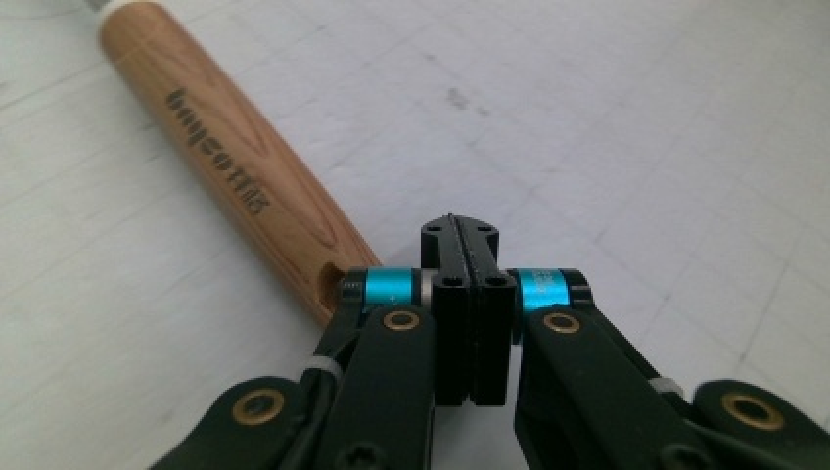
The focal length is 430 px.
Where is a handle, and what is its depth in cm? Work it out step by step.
Location: (275, 200)
Edge pixels: (202, 180), (268, 125)
Size in pixels = √((268 - 202)² + (180 - 125)²) = 86 px
Physical size ≈ 2.2 cm
Distance from the camera = focal length · physical size / size in pixels = 430 · 2.2 / 86 = 11.0 cm
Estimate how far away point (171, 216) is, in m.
0.113
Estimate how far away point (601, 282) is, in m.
0.121
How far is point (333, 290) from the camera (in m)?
0.097
